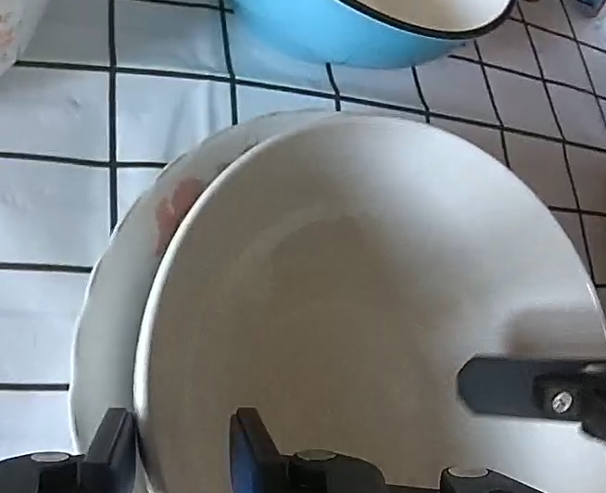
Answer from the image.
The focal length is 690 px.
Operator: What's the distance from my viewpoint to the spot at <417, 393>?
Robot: around 21.0 centimeters
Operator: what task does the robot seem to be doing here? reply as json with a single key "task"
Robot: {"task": "handling or stacking dishes on a table"}
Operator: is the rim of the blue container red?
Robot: no, its rim is black
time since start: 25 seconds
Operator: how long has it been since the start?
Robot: 25 seconds
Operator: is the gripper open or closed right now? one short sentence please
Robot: the gripper looks open, with its fingers spread apart.
